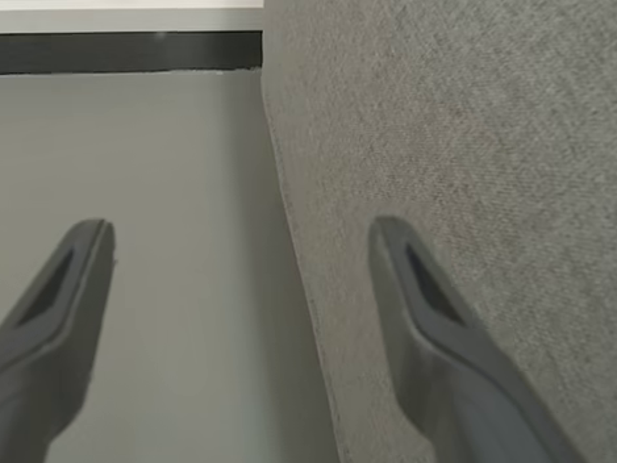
(1) What's the depth to the spot at pixel 588,357?
Solution: That's 0.124m.
(2) What's the depth to the spot at pixel 145,88?
Solution: That's 0.554m.
(3) What's the depth to the spot at pixel 19,17?
Solution: That's 0.498m.
